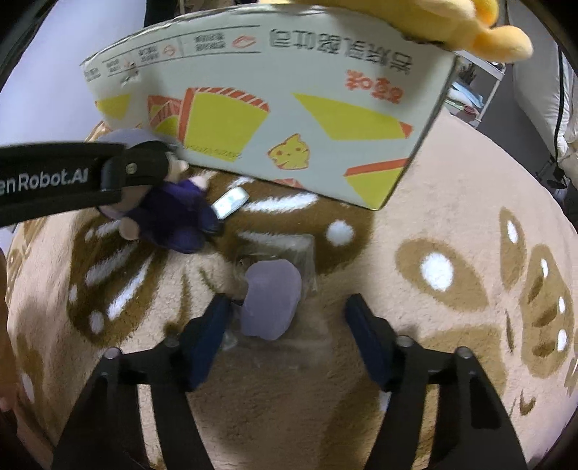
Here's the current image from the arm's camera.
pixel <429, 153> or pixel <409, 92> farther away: pixel <429, 153>
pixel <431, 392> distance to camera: 7.4 cm
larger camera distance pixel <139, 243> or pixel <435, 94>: pixel <139, 243>
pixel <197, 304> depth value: 9.0 cm
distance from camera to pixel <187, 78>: 9.5 cm
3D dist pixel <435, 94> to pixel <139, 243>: 16.9 cm
